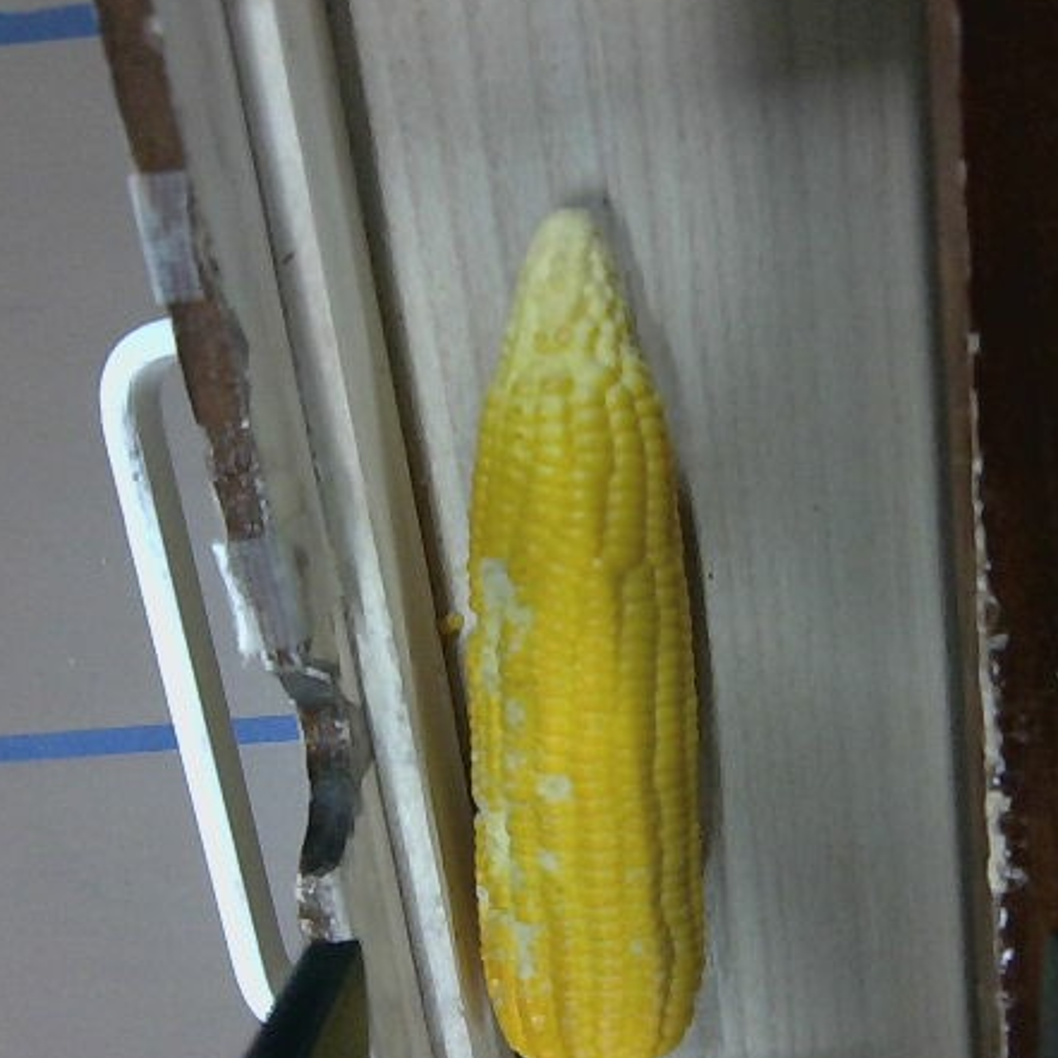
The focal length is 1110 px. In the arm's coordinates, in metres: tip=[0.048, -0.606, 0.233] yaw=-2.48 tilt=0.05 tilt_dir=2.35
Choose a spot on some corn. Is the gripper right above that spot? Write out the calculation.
Corn: pixel (580, 652)
Where the gripper would land: (670, 790)
Gap right in the picture ≈ -0.017 m
Gap up in the picture ≈ 0.030 m
Picture right, in the arm's axes = (cos(yaw), sin(yaw)) = (cos(-2.48), sin(-2.48)) = (-0.789, -0.614)
Picture up, in the arm's axes = (-sin(yaw), cos(yaw)) = (0.614, -0.789)
Move = gap right * picture right + gap up * picture up = -0.017 * (-0.789, -0.614) + 0.030 * (0.614, -0.789) = (0.032, -0.013) m
Goal = tip + move = (0.048, -0.606) + (0.032, -0.013) = (0.080, -0.619) m
Length of the move = sqrt(0.032^2 + (-0.013)^2) = 0.035 m
Lined up (within 0.02 m)? 0.035 >= 0.02, so no
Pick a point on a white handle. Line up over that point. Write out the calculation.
White handle: pixel (142, 355)
Where the gripper would land: (670, 790)
Gap right in the picture ≈ -0.105 m
Gap up in the picture ≈ 0.090 m
Picture right, in the arm's axes = (cos(yaw), sin(yaw)) = (cos(-2.48), sin(-2.48)) = (-0.789, -0.614)
Picture up, in the arm's axes = (-sin(yaw), cos(yaw)) = (0.614, -0.789)
Move = gap right * picture right + gap up * picture up = -0.105 * (-0.789, -0.614) + 0.090 * (0.614, -0.789) = (0.138, -0.007) m
Goal = tip + move = (0.048, -0.606) + (0.138, -0.007) = (0.186, -0.613) m
Length of the move = sqrt(0.138^2 + (-0.007)^2) = 0.138 m
Lined up before the move (within 0.02 m)? 0.138 >= 0.02, so no
